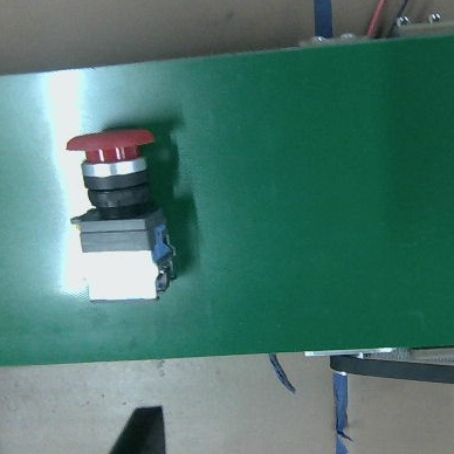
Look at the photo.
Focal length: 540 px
With the gripper as reference, the red-capped button sits to the left.
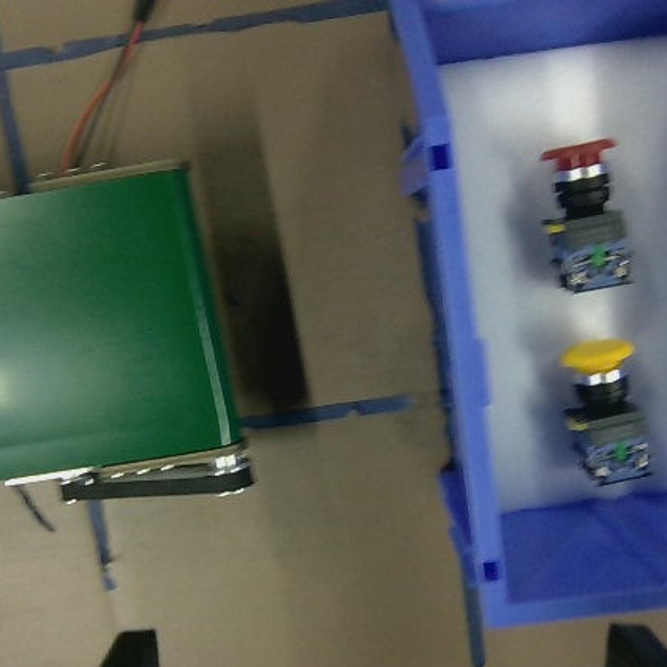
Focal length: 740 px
With the gripper as reference, the yellow-capped button seen at (596,356) sits to the right.
